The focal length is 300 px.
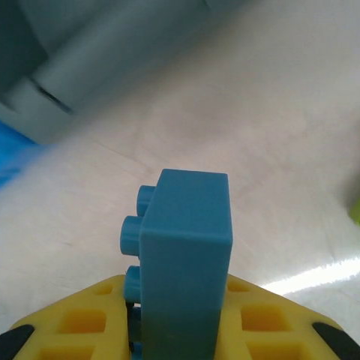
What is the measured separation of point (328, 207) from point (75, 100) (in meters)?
0.16

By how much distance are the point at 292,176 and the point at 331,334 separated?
0.436ft

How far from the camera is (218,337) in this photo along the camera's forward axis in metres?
0.06

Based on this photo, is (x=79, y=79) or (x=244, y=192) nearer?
(x=79, y=79)

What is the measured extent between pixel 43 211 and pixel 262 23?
210 millimetres

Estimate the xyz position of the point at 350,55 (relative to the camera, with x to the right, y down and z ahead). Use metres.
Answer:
(0.093, -0.068, 0.164)

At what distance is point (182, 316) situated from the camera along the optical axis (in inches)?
2.65

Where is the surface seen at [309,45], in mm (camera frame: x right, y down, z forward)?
(73, -76, 168)

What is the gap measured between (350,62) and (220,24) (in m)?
0.08

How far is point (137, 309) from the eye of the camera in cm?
7.1

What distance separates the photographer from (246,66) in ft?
0.59

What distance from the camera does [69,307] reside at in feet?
0.22

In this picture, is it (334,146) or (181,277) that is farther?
(334,146)

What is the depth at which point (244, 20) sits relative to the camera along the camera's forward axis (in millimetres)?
175

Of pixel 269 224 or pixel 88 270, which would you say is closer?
pixel 269 224

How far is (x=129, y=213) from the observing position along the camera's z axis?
21.7cm

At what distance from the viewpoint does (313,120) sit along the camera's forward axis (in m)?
0.17
